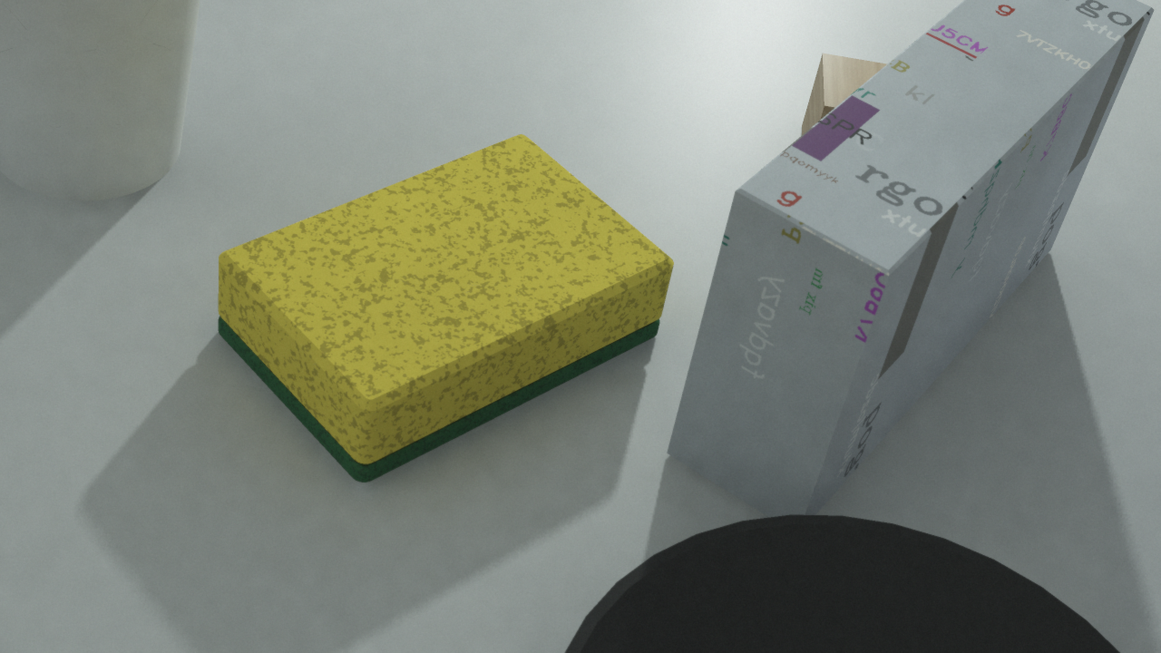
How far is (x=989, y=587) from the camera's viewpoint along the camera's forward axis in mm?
420

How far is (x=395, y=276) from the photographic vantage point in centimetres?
45.7

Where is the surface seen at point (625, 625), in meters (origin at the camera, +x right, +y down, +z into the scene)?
(0.010, 0.068, 0.396)

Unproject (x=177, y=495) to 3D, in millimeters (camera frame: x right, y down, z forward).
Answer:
(-100, 42, 431)

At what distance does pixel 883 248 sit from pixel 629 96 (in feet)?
0.67

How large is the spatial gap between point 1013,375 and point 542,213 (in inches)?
5.74

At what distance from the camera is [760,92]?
0.59 m

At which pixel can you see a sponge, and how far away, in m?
(439, 302), 0.452 m

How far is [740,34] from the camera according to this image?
24.40 inches

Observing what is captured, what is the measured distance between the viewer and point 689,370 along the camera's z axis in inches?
17.43

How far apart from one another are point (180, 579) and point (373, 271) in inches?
3.77

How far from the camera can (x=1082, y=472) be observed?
483 millimetres

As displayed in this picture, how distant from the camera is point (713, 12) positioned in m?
0.63

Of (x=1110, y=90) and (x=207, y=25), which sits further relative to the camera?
(x=207, y=25)

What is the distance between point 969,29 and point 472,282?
15.0 centimetres

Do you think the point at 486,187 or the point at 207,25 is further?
the point at 207,25

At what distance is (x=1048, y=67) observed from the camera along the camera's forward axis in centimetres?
46.1

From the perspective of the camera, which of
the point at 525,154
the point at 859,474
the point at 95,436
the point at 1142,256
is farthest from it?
the point at 1142,256
